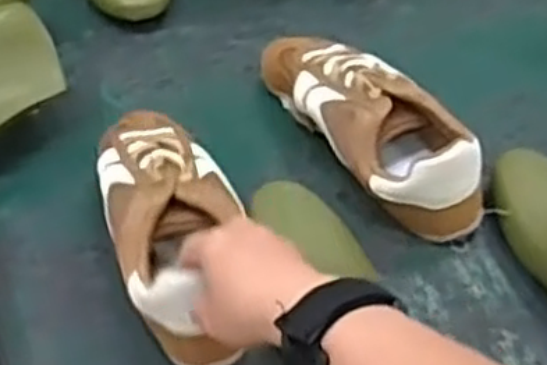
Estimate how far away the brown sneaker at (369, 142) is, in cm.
76.3
